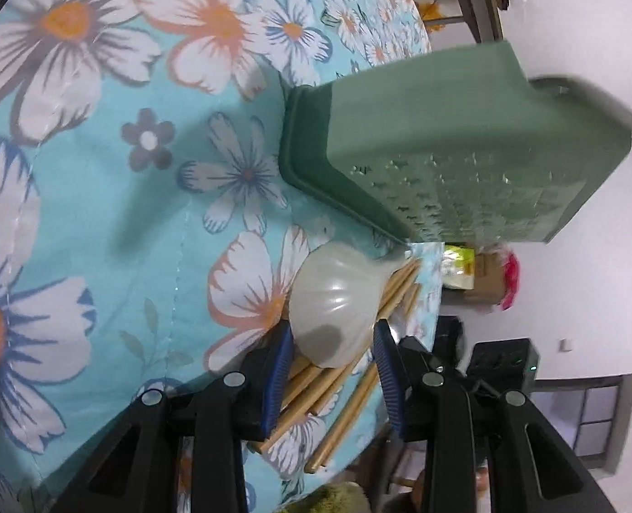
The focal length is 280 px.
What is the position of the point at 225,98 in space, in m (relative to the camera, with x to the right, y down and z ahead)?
(-0.032, -0.054, 0.082)

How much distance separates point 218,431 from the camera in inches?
2.27

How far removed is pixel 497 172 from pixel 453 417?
89mm

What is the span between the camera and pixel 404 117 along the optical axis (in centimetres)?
8.9

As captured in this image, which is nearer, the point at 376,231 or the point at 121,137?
the point at 121,137

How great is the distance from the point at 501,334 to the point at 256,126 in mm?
2226

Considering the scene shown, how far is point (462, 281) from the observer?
1.596 meters

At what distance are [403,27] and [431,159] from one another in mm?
387

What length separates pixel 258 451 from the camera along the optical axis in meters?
0.092

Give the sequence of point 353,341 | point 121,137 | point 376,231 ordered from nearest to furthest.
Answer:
1. point 121,137
2. point 353,341
3. point 376,231

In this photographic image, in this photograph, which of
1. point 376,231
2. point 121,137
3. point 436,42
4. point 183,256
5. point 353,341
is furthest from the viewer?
point 436,42

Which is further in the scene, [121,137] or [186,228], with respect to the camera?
[186,228]

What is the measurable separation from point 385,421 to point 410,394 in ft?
0.610

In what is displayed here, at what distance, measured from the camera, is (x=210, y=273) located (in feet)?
0.274

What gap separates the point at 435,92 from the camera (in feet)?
0.272

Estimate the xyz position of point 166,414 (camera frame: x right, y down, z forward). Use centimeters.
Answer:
(-4.2, 4.3, 6.1)

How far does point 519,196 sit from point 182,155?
13.9cm

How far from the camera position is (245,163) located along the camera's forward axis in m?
0.095

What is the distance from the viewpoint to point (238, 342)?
92 mm

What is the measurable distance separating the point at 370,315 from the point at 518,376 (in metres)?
0.186

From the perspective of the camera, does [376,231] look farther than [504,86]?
Yes

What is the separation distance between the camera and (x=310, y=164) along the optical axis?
4.44 inches

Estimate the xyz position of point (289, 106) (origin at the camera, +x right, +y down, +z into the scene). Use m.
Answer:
(-0.013, -0.068, 0.114)
